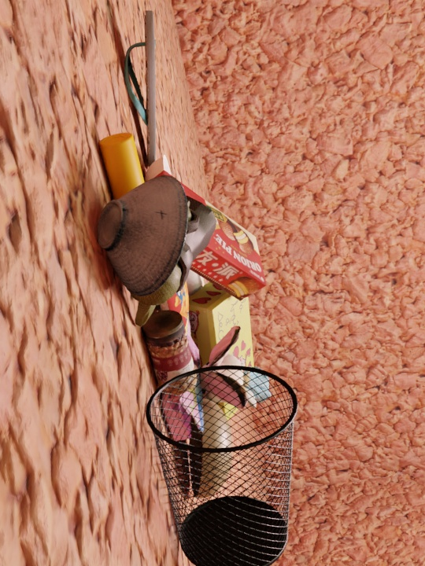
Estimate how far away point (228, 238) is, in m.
1.13
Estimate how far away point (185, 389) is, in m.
1.07
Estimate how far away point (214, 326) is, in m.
1.22
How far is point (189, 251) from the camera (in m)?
0.85
